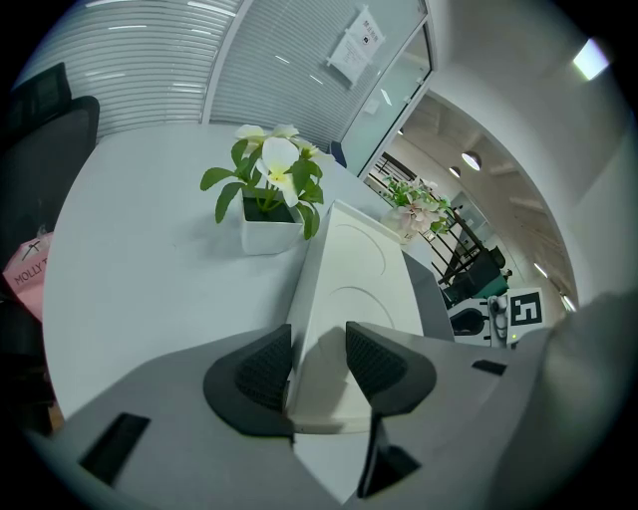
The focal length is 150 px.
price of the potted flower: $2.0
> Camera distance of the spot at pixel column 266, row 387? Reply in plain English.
The spot at pixel column 266, row 387 sits 6 cm from the camera.
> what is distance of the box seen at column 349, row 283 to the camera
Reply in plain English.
Looking through the camera, the box seen at column 349, row 283 is about 14 cm away.
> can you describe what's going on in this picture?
a gripper with two black fingers is reaching toward a long white box-like object by a white table. a small potted plant with pale yellow-white flowers sits on the table, with a dark chair to the left and a glass wall with blinds behind it. off to the right there's another flowering plant and more of the indoor space under ceiling lights.
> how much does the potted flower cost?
$2.0
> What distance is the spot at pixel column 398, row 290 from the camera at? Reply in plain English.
The spot at pixel column 398, row 290 is at a depth of 17 cm.
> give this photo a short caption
gripper reaching past a potted flower
